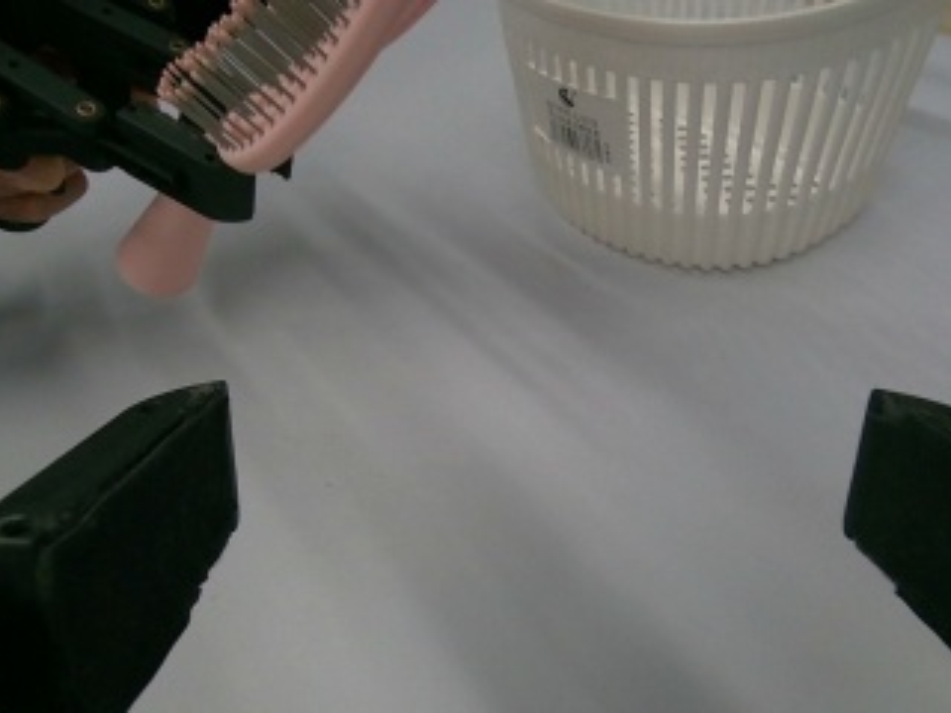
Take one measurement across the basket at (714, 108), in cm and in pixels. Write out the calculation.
Real size ~ 13.0 cm
Edge pixels: (527, 135), (893, 135)
Size in the image = 893 - 527 = 366 px
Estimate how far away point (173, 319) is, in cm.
30.3
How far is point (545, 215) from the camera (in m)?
0.29
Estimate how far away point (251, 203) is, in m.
0.20
